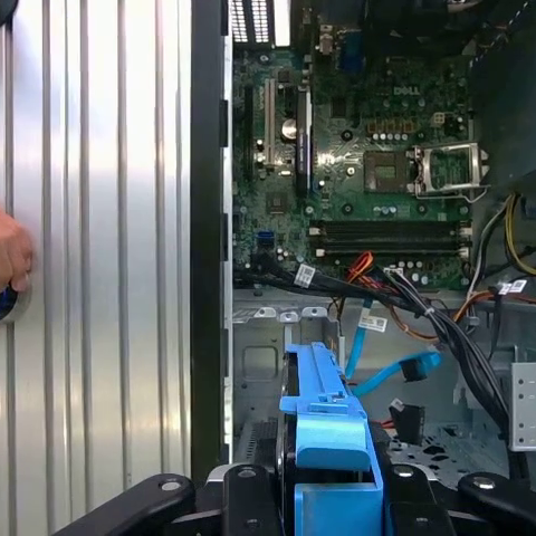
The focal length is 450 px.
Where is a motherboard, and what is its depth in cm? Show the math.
Position in the image: (356, 156)
Opposite edges: (356, 256), (358, 32)
Apparent span = √((358 - 356)² + (256 - 32)²) = 224 px
Physical span ≈ 21.1 cm
Distance = focal length · physical span / apparent span = 450 · 21.1 / 224 = 42.4 cm
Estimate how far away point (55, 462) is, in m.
0.457
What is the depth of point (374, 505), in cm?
10.4
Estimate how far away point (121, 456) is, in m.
0.459
